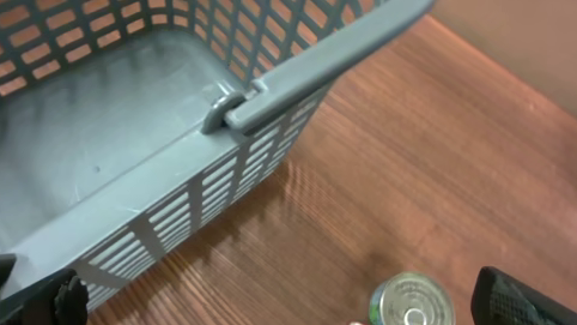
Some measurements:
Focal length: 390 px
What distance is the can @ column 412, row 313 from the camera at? 37.4 centimeters
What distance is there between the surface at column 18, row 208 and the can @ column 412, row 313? 38.4 centimeters
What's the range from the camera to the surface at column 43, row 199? 36.3 centimeters
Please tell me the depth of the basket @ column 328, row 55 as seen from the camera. 16.2 centimeters
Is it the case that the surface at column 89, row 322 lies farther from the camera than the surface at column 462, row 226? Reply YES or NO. NO
